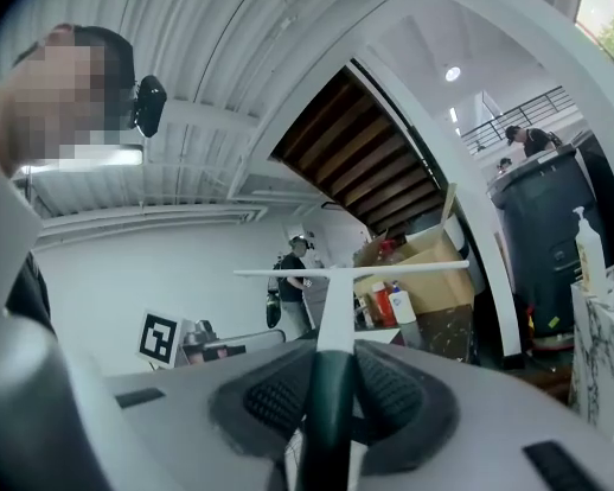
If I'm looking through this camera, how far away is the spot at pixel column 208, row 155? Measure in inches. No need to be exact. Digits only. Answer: 74
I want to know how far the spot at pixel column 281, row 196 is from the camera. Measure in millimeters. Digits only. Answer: 2803
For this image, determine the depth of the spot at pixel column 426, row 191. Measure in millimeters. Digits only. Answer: 2040
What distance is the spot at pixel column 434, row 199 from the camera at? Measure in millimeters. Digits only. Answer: 2105
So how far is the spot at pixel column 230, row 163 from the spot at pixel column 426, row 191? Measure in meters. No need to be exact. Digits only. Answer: 2.57
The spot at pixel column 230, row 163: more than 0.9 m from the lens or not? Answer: yes
